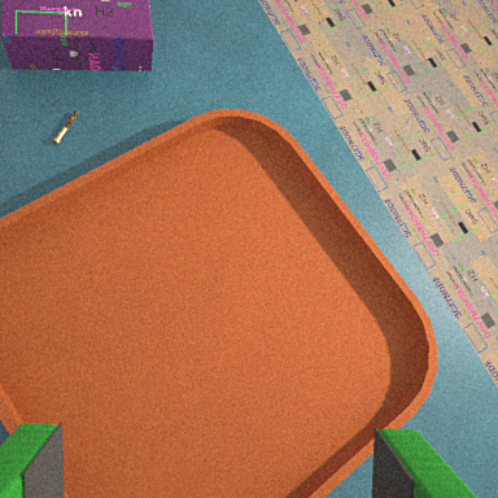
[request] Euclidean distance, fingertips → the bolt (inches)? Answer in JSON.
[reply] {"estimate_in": 9.8}
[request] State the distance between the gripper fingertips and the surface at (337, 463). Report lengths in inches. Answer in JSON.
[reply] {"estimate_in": 7.2}
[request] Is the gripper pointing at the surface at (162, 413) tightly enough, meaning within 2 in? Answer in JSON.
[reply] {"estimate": false}
